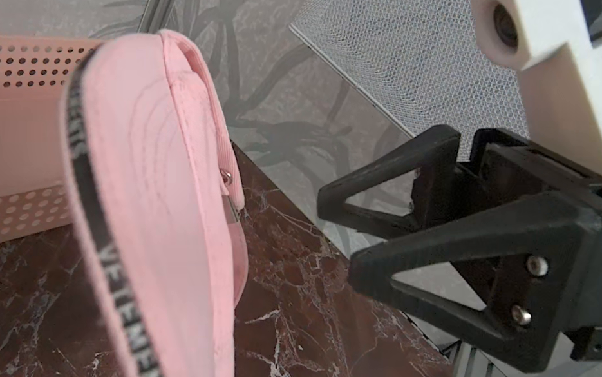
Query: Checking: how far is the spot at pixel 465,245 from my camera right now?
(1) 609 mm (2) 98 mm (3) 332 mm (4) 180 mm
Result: (4)
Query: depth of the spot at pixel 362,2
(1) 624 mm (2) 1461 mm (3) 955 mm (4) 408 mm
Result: (1)
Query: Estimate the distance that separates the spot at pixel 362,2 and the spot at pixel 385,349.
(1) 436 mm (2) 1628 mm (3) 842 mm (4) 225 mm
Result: (1)
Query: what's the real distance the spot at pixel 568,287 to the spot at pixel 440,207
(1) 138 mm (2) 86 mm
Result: (2)
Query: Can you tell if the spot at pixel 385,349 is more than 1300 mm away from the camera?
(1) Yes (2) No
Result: (2)
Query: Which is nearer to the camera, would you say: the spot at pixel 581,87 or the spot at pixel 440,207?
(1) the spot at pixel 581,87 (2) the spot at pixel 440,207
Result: (1)
